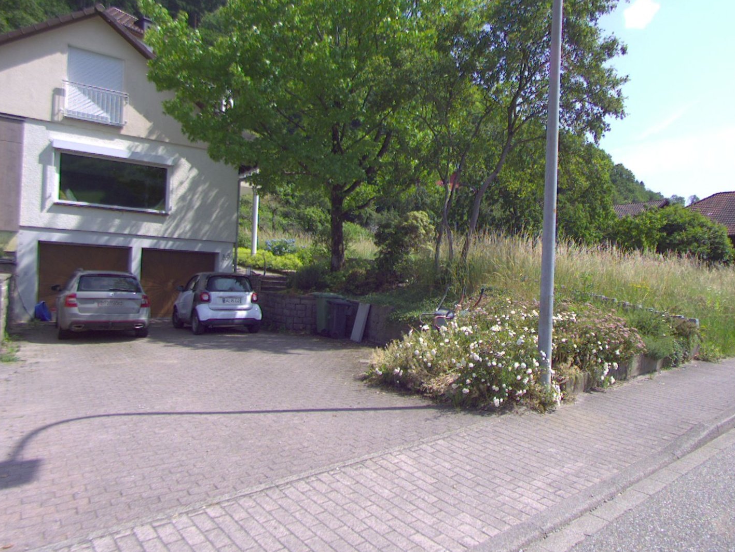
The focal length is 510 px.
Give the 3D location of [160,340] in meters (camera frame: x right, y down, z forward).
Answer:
(-4.46, 1.34, 11.29)

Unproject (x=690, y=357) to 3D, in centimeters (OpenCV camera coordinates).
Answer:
(511, 124, 795)

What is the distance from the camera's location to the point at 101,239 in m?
15.5

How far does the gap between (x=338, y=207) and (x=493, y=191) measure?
12.6 meters

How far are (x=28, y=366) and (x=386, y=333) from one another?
6551mm

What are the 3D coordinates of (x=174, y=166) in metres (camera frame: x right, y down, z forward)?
(-6.06, -3.30, 16.47)

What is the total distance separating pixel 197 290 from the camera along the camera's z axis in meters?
13.0

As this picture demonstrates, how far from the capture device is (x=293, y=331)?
13740 mm

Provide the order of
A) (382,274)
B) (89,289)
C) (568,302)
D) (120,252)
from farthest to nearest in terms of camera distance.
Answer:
(120,252), (382,274), (89,289), (568,302)

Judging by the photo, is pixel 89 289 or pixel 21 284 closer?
pixel 89 289

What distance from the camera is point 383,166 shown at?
1450 centimetres

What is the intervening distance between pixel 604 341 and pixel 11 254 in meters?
15.0

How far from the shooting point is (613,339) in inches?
251

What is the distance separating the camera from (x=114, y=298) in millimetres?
10869

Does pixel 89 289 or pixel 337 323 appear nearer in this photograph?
pixel 89 289

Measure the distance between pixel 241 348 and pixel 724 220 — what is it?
39.5m

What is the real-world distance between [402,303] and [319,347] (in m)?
2.08

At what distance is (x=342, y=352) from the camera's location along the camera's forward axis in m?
9.80

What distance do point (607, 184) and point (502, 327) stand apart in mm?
22168

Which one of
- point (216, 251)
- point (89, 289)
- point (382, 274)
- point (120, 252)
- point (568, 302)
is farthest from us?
point (216, 251)

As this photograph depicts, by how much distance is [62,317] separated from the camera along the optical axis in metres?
10.7

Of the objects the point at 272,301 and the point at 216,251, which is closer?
the point at 272,301

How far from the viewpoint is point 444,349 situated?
642cm
